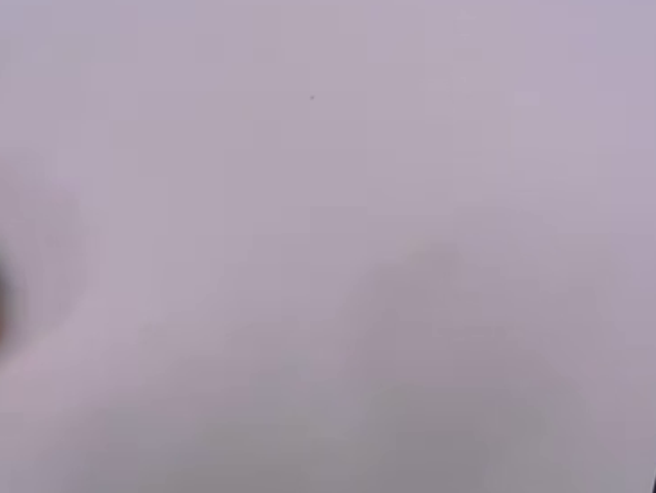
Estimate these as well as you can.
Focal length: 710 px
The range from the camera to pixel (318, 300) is 7.4 inches.
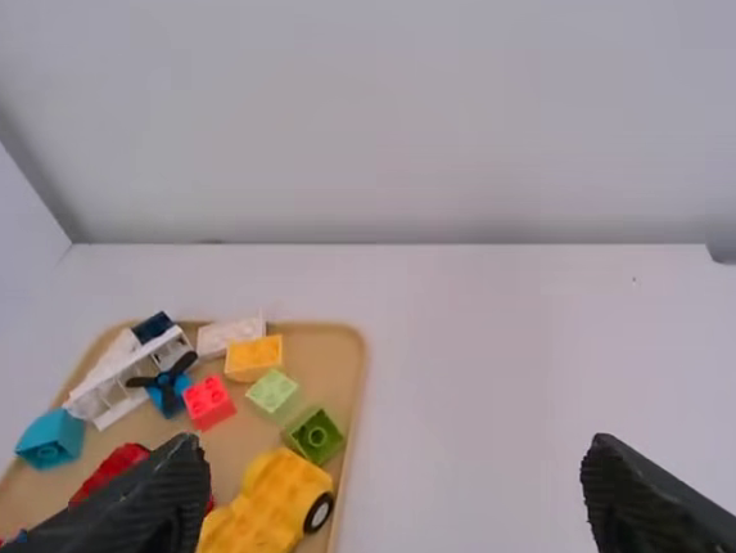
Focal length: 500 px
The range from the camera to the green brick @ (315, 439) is 14.9 inches.
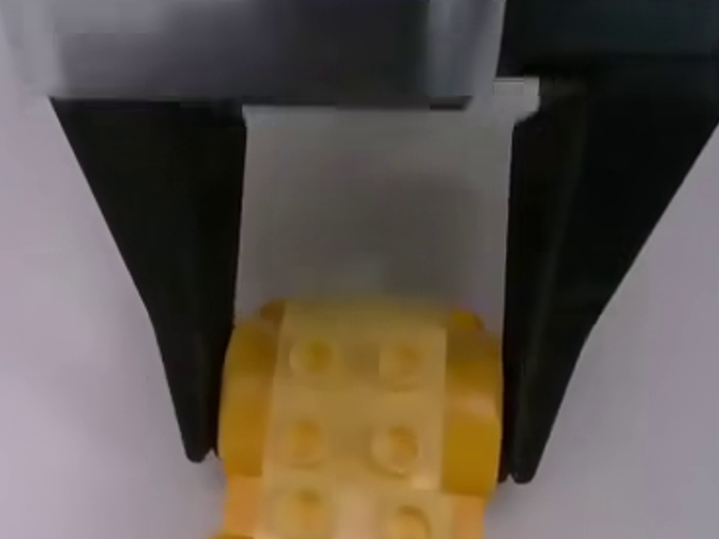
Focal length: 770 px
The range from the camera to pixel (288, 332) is 5.7 inches.
